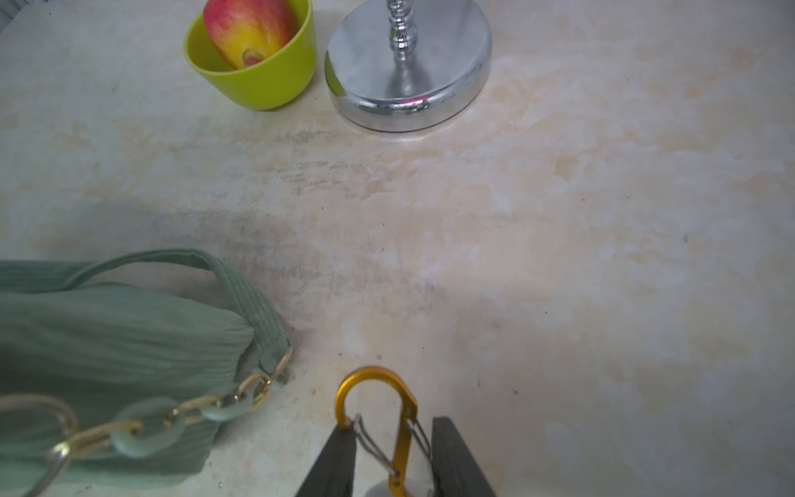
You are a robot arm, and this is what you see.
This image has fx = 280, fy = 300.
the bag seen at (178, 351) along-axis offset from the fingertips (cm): 3.6
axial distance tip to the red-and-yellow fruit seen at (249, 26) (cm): 19.7
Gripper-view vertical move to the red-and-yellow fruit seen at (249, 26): up
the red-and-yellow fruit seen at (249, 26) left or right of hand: left
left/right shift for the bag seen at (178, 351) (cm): left by 10.2
